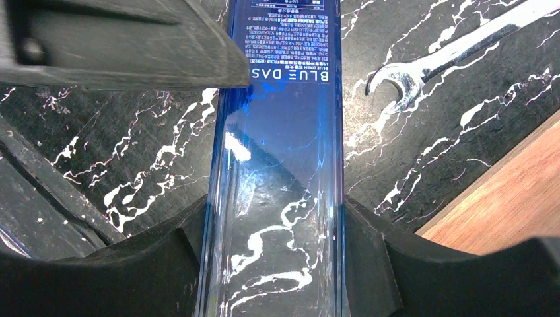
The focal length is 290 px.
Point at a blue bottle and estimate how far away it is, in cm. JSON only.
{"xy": [273, 261], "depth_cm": 11.5}
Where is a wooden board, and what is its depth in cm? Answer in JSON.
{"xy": [504, 211], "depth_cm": 26.1}
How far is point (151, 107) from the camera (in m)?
0.281
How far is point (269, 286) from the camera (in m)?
0.113
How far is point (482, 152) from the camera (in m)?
0.265
